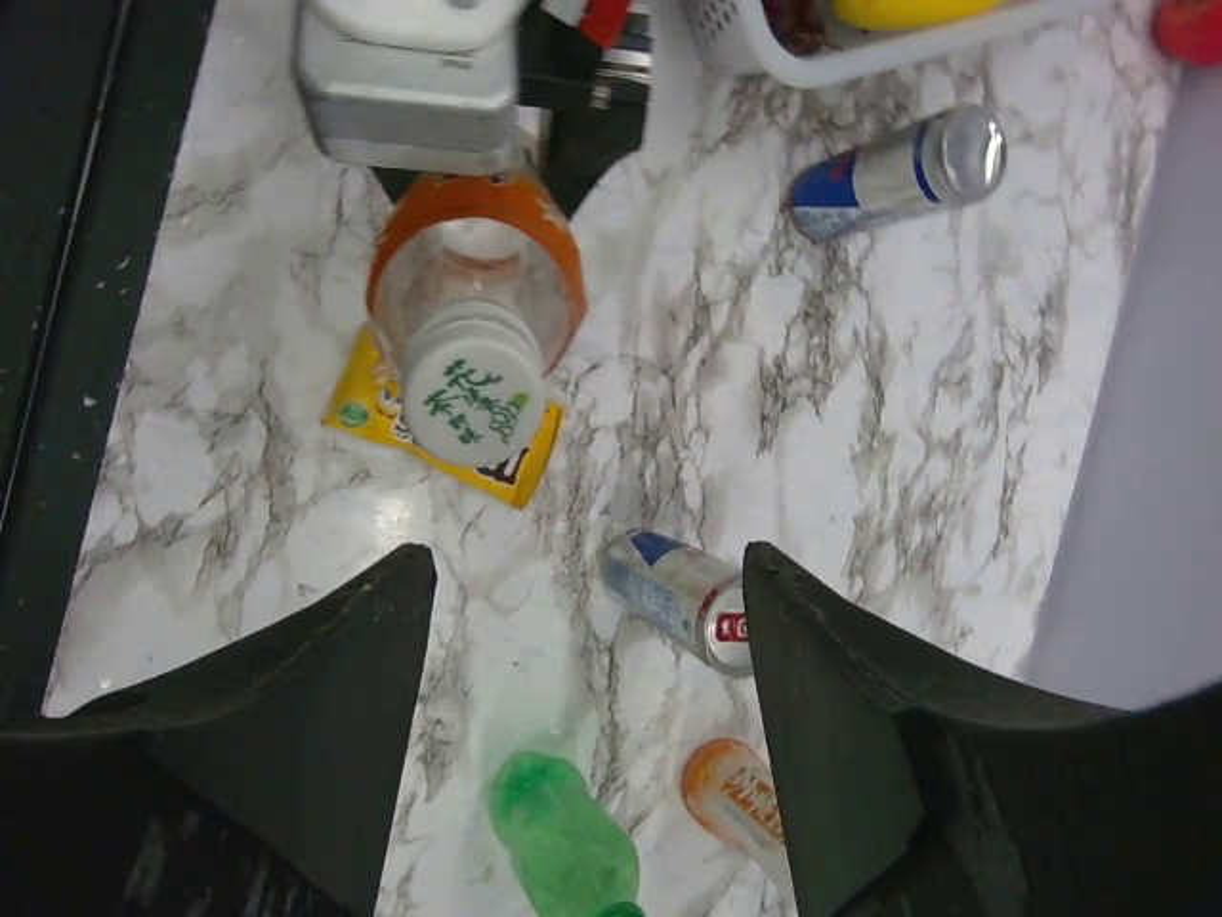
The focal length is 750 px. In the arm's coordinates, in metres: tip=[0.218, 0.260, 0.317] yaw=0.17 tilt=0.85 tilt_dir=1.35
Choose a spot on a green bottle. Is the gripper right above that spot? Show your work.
Green bottle: pixel (575, 858)
Going straight down, the gripper lands at: (389, 448)
Error right in the picture ≈ 0.070 m
Error up in the picture ≈ -0.206 m
Picture right, in the arm's axes = (cos(yaw), sin(yaw)) = (cos(0.17), sin(0.17)) = (0.986, 0.169)
Picture up, in the arm's axes = (-sin(yaw), cos(yaw)) = (-0.169, 0.986)
Move = error right * picture right + error up * picture up = 0.070 * (0.986, 0.169) + (-0.206) * (-0.169, 0.986) = (0.104, -0.191) m
Target = tip + move = (0.218, 0.260) + (0.104, -0.191) = (0.322, 0.069) m
Distance to move = sqrt(0.104^2 + (-0.191)^2) = 0.217 m
Lined up (within 0.02 m)? 0.217 >= 0.02, so no
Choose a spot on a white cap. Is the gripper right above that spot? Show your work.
White cap: pixel (472, 363)
Going straight down, the gripper lands at: (389, 448)
Error right in the picture ≈ -0.019 m (measured in the arm's xy plane; from this camera angle, the point appears right of the landing spot)
Error up in the picture ≈ 0.040 m
Picture right, in the arm's axes = (cos(yaw), sin(yaw)) = (cos(0.17), sin(0.17)) = (0.986, 0.169)
Picture up, in the arm's axes = (-sin(yaw), cos(yaw)) = (-0.169, 0.986)
Move = error right * picture right + error up * picture up = -0.019 * (0.986, 0.169) + 0.040 * (-0.169, 0.986) = (-0.025, 0.036) m
Target = tip + move = (0.218, 0.260) + (-0.025, 0.036) = (0.193, 0.296) m
Distance to move = sqrt((-0.025)^2 + 0.036^2) = 0.044 m
Lined up (within 0.02 m)? 0.044 >= 0.02, so no
